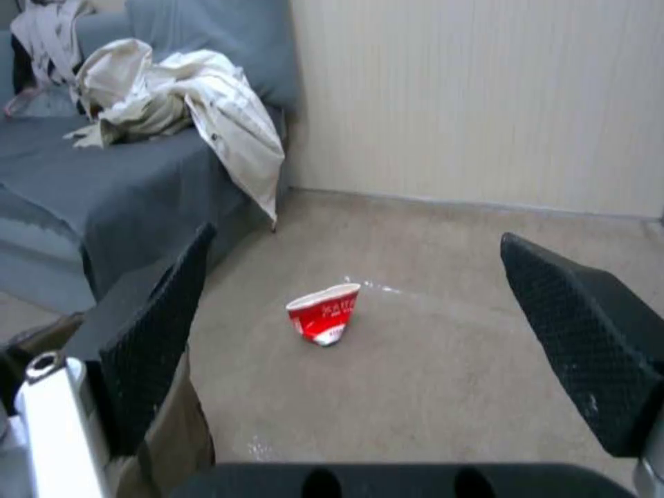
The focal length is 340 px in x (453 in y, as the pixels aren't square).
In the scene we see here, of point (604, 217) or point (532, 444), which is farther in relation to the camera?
point (604, 217)

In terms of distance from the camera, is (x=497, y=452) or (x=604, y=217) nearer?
(x=497, y=452)

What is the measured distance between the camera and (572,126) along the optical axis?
36.48 inches

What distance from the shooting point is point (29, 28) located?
1.408 m

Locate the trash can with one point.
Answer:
(182, 426)

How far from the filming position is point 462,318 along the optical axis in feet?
2.403

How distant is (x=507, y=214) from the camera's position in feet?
3.404

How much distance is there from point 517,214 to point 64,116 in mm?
1713

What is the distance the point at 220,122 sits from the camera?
0.915 meters

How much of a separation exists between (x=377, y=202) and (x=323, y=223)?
21.1 centimetres

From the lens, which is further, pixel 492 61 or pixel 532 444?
pixel 492 61

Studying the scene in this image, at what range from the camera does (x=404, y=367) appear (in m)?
0.653

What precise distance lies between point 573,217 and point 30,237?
4.576ft

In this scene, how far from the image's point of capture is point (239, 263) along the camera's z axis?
995 mm

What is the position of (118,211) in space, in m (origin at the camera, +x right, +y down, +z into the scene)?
(-0.436, -0.059, 0.686)

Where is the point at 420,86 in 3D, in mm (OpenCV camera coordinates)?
(270, -379, 1041)

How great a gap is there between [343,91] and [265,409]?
2.700ft

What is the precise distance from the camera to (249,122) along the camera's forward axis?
0.970 meters
